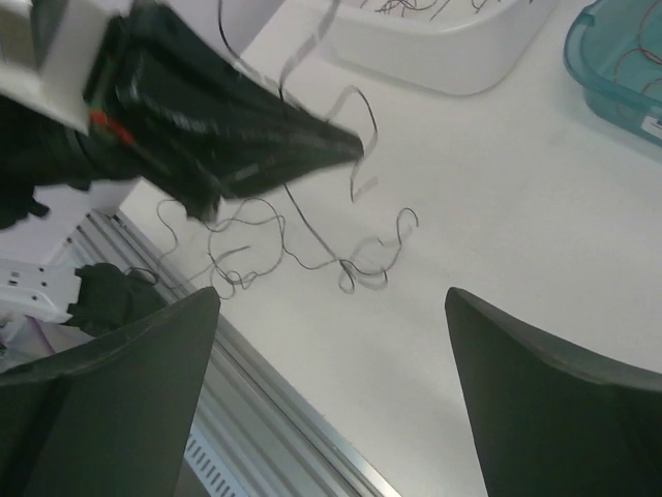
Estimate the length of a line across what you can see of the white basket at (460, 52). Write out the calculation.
Real size ≈ 28.9 cm
Edge pixels: (330, 47), (524, 47)
Apparent size = 524 - 330 = 194 px
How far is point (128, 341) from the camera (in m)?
0.093
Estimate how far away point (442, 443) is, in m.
0.423
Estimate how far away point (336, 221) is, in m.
0.570
